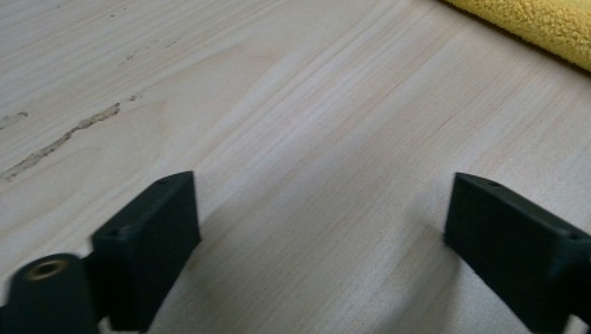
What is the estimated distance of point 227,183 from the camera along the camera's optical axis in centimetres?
11.1

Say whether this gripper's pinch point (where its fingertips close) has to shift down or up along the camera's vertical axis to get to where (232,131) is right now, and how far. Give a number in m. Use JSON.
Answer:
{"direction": "up", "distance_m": 0.022}

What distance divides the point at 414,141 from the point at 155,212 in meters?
0.096

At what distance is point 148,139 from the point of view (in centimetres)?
11.9

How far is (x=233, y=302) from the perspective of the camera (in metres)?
0.092

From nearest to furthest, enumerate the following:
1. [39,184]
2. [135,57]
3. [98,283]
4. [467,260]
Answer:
[98,283] → [467,260] → [39,184] → [135,57]

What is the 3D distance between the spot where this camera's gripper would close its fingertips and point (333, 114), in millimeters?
32

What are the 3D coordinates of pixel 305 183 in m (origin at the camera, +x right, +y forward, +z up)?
(0.004, 0.111, -0.006)

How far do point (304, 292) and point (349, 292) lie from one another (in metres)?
0.014

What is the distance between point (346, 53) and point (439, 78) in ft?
0.142

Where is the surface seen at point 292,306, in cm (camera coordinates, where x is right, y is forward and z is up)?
(-0.1, 9.2, -4.3)

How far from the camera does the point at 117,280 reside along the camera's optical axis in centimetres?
6.1

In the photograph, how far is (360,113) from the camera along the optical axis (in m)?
0.125

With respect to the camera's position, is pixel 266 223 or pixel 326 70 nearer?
pixel 266 223

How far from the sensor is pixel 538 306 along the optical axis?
0.201 feet

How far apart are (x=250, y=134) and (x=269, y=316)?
0.217 feet

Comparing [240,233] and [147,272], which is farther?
[240,233]

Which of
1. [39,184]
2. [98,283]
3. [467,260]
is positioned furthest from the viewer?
[39,184]

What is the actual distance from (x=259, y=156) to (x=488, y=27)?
0.132 m

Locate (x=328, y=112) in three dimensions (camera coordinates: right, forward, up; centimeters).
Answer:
(1.3, 12.5, 2.3)

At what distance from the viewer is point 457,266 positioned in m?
0.097

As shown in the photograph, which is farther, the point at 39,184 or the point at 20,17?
the point at 20,17

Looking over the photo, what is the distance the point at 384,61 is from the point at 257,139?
2.75 inches

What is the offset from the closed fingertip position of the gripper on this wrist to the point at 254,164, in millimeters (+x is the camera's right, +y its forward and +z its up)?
(-25, 1, 8)

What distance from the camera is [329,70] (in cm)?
13.6

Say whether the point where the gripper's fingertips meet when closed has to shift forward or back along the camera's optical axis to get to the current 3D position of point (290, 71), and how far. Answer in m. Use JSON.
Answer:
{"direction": "forward", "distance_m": 0.022}

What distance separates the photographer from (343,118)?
0.124 metres
